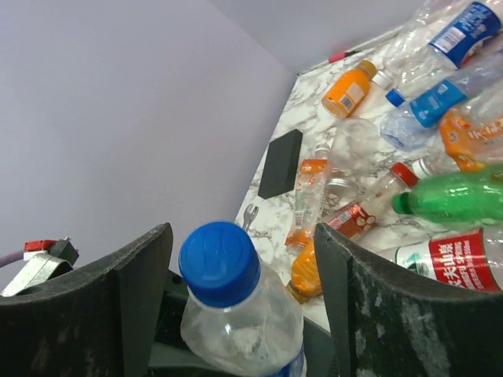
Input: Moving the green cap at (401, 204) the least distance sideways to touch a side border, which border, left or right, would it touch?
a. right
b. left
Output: a
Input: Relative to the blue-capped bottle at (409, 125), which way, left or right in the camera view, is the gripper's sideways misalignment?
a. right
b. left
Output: b
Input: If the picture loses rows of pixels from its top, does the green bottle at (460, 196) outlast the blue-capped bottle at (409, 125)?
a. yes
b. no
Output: a
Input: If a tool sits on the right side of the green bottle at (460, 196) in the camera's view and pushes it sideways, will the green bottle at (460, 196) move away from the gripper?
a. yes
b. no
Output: b
